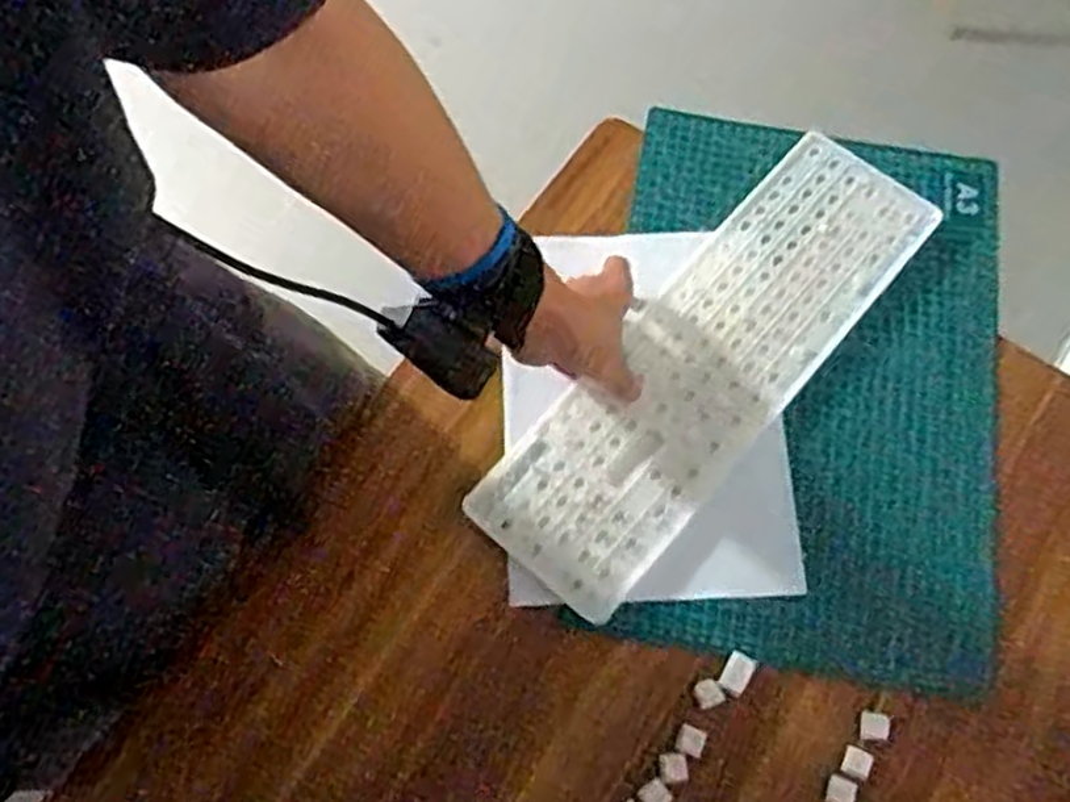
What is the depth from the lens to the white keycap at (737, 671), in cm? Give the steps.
Edge pixels: (746, 655), (726, 694)
True size parallel to the image plane ≈ 3.0 cm
Apparent size = sqrt((746 - 726)^2 + (694 - 655)^2) = 44 px
Focal length ≈ 920 px
Depth = focal length * true size / apparent size = 920 * 3.0 / 44 = 62.7 cm
